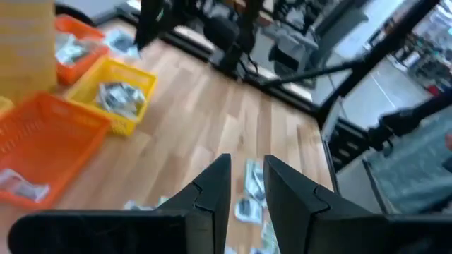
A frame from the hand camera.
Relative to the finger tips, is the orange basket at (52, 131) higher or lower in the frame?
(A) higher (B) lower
(A) higher
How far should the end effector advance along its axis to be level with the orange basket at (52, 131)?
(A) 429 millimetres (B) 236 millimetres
(B) 236 millimetres
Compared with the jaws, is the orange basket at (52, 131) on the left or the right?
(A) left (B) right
(A) left
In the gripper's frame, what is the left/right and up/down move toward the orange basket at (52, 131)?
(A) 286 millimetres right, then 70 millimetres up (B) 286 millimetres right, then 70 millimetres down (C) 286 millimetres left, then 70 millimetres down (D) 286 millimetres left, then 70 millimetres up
(C) 286 millimetres left, then 70 millimetres down
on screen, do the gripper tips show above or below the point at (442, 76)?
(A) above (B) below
(B) below
